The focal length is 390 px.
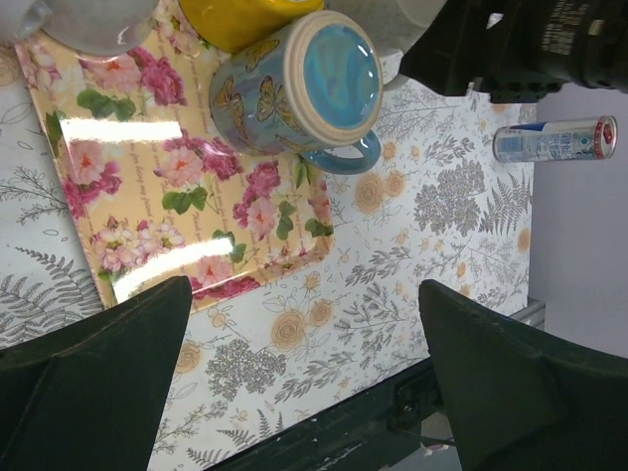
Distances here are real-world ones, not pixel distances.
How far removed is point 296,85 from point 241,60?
0.239 ft

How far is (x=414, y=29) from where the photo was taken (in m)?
0.330

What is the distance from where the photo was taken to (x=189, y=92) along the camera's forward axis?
0.305m

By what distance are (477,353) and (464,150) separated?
18.98 inches

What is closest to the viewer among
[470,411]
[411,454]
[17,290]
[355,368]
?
[470,411]

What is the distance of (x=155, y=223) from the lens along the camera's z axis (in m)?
0.302

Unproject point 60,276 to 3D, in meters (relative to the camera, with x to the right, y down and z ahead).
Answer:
(-0.181, 0.029, 0.271)

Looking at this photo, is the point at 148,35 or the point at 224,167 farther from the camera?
the point at 224,167

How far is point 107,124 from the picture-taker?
0.902 ft

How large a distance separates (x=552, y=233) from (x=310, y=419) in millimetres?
528

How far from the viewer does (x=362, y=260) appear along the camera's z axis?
442 mm

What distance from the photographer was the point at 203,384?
346 mm

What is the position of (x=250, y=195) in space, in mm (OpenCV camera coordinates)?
(-56, -36, 347)

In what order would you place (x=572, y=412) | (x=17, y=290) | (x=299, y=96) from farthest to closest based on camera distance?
(x=17, y=290) → (x=299, y=96) → (x=572, y=412)

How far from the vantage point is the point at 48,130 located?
24.7cm

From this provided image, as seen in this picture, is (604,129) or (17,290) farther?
(604,129)

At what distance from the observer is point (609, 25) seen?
0.634 ft

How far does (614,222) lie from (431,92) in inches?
14.79

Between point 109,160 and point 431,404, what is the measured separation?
0.502 metres

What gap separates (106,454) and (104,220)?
0.750 feet

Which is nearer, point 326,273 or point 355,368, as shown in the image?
point 326,273

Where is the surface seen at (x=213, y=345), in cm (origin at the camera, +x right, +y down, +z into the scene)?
(-9.1, 9.9, 34.7)

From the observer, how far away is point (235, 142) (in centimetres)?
31.9
